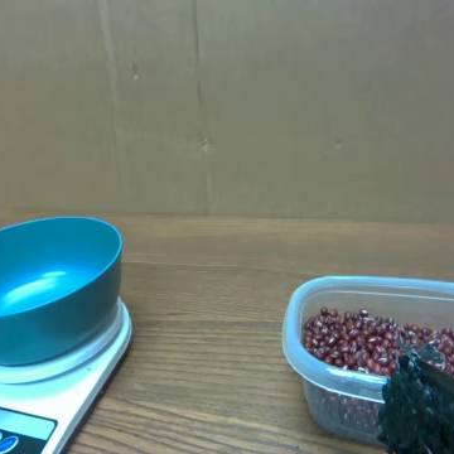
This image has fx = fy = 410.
Prompt: Is advancing the gripper 7 centimeters too little to take its fingertips up to the white scale at x=47, y=391?
Response: Yes.

Prompt: In the camera image, which side of the gripper is the blue bowl at x=18, y=294 on: left or right?
Response: Left.

Prompt: Considering only vertical motion in the image, which direction moves the gripper away from the white scale at x=47, y=391?
Response: Up.

Prompt: Say right or left: where are the gripper jaws relative to the white scale at x=47, y=391 in the photo?
Response: Right.

